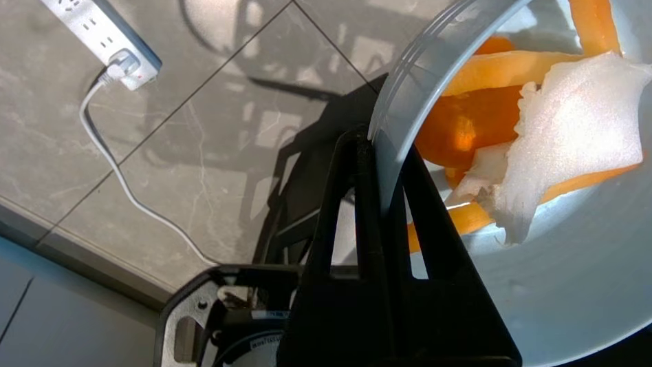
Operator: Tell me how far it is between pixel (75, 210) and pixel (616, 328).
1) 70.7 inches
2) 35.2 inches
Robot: 2) 35.2 inches
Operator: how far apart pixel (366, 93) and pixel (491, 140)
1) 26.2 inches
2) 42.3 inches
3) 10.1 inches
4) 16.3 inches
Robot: 1) 26.2 inches
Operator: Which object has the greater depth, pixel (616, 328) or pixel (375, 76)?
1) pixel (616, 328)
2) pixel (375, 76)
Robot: 2) pixel (375, 76)
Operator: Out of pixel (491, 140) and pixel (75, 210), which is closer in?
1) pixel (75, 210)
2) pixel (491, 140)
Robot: 2) pixel (491, 140)
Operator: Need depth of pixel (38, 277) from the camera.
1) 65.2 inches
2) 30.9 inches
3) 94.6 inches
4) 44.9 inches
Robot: 2) 30.9 inches
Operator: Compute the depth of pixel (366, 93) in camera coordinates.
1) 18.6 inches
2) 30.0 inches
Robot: 2) 30.0 inches
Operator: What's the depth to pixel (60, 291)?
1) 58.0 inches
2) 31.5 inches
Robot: 2) 31.5 inches
